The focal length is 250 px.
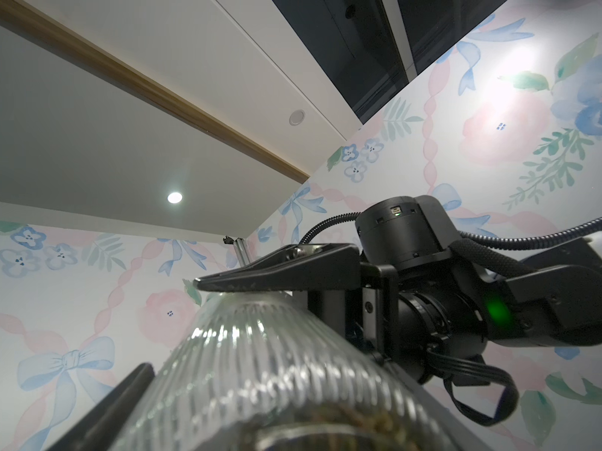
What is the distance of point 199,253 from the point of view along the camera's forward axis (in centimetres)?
78.2

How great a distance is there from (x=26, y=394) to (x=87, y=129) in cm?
150.1

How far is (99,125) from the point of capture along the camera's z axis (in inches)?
53.54

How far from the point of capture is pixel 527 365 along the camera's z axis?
515 mm

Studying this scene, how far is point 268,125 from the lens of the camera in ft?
6.72

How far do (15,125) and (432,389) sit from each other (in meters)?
2.01

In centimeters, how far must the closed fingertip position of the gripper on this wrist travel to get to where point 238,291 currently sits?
3.3

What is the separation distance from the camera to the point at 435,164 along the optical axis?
0.64 metres

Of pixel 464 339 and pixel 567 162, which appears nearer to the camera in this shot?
pixel 464 339

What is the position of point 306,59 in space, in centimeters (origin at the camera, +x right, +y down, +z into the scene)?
(2.4, -108.3, 179.6)

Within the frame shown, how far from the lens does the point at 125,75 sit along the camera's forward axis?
1.26 m

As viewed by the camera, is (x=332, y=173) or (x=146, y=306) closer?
(x=146, y=306)

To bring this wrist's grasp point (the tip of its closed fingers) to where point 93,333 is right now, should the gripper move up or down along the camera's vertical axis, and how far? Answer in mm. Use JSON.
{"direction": "down", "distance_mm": 149}

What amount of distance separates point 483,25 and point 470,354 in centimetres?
76.4

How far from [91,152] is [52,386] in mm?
1556

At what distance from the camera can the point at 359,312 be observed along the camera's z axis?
15.3cm

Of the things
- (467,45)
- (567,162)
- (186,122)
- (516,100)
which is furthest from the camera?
(186,122)

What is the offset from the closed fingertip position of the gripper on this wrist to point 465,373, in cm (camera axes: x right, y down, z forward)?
(10.0, 2.4, 5.4)

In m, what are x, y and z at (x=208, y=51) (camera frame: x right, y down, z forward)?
(-0.546, -0.948, 1.432)

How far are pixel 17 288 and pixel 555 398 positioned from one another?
38.55 inches

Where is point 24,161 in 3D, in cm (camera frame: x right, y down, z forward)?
(-159.1, -35.0, 128.3)

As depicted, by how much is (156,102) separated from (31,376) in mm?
1480

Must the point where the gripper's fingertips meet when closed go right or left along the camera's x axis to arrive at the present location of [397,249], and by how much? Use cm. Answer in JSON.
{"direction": "right", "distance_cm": 8.6}

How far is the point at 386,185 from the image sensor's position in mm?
694

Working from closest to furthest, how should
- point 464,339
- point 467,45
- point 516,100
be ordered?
point 464,339 < point 516,100 < point 467,45

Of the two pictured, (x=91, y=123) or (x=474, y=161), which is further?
(x=91, y=123)

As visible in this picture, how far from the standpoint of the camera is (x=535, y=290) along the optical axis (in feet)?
0.58
